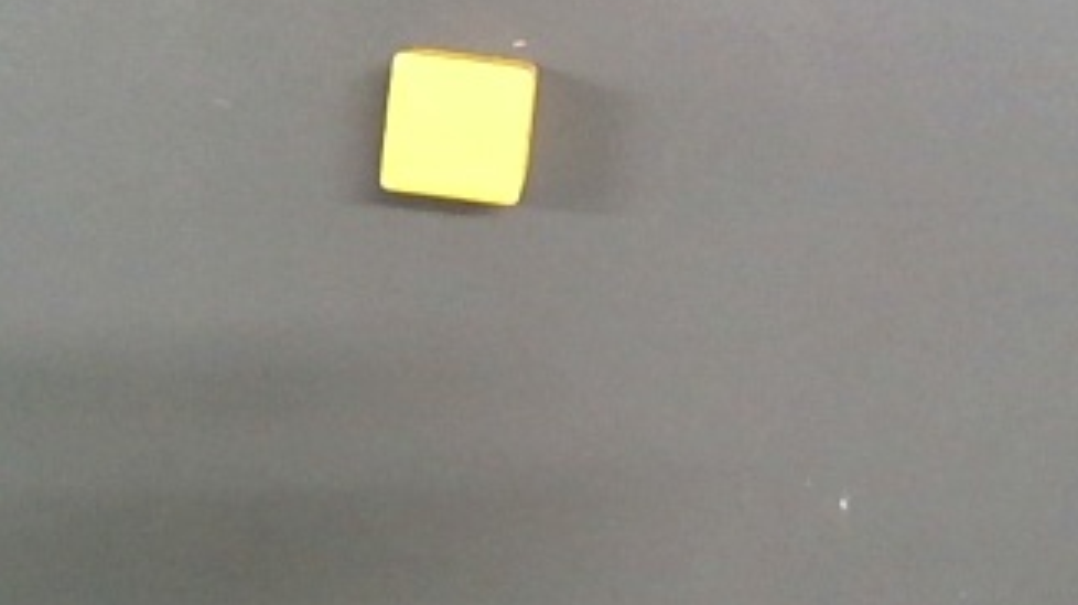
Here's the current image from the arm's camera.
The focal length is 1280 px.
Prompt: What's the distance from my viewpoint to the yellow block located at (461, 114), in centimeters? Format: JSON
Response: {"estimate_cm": 45.9}

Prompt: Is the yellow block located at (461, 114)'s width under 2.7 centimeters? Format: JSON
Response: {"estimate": false}

